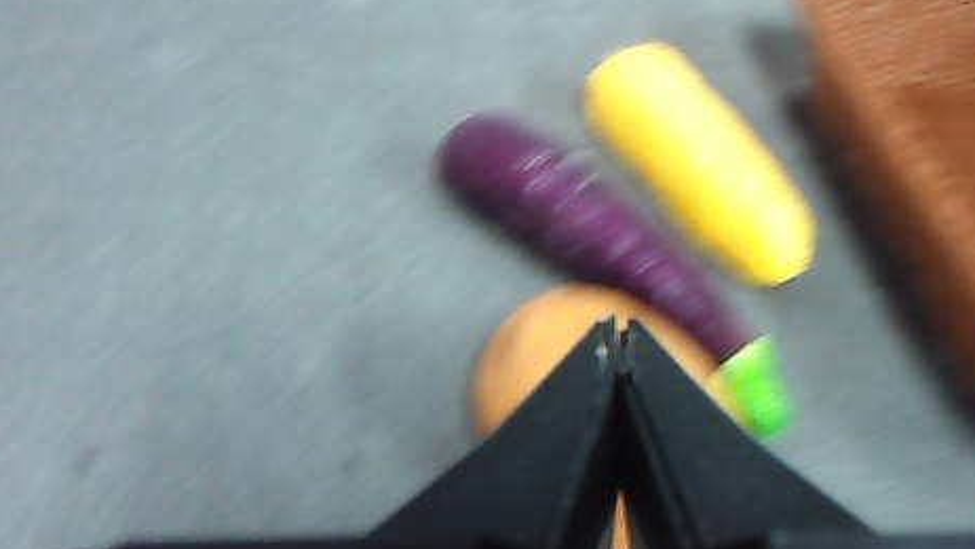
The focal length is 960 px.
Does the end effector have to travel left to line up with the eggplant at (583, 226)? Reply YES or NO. YES
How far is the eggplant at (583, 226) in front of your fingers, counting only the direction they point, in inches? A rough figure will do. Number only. 8
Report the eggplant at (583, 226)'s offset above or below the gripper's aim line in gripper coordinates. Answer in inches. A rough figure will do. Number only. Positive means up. -3
